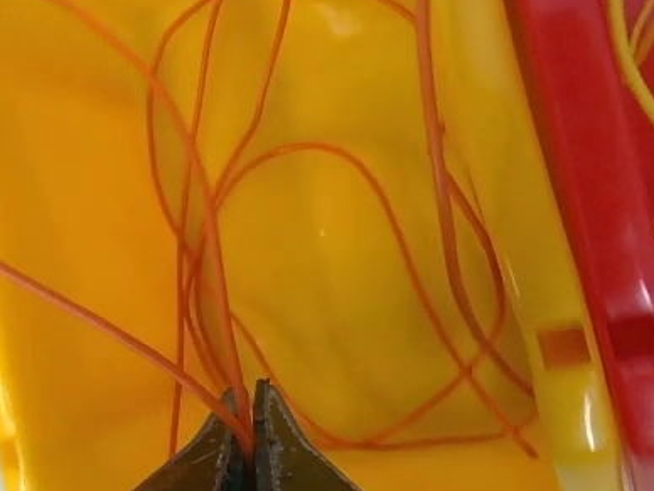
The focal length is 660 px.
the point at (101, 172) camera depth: 0.179 m
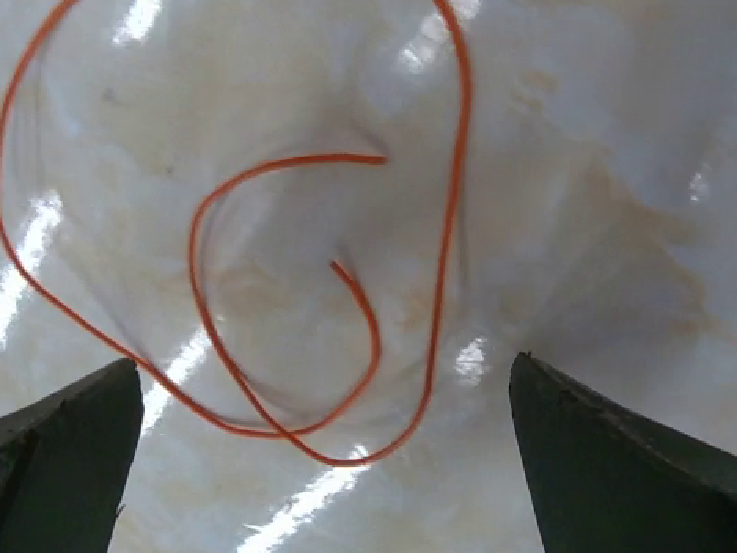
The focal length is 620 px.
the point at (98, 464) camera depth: 0.117 m
